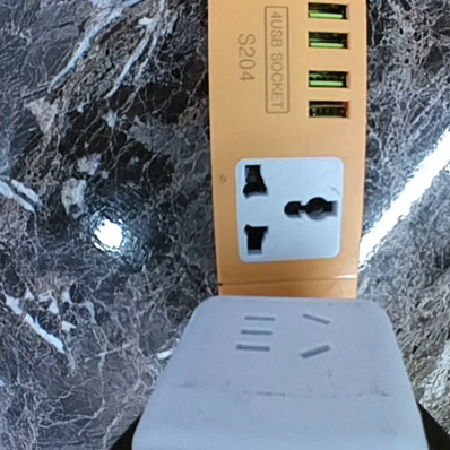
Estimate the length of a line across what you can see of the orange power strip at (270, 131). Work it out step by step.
Physical size ≈ 4.8 cm
Endpoints: (210, 131), (365, 131)
Size in the image = 365 - 210 = 155 px
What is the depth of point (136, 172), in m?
0.14
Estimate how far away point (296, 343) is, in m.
0.09
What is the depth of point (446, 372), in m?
0.19
